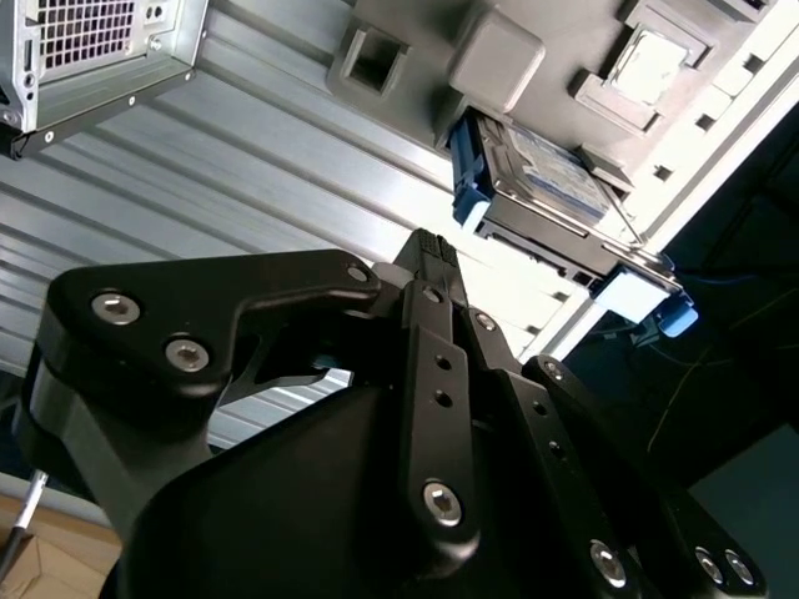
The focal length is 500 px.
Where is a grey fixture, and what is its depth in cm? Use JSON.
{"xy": [501, 58], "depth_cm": 18.2}
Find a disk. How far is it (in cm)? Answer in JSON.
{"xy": [548, 170], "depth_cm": 26.4}
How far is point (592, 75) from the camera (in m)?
0.300
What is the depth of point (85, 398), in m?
0.070
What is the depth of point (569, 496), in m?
0.076
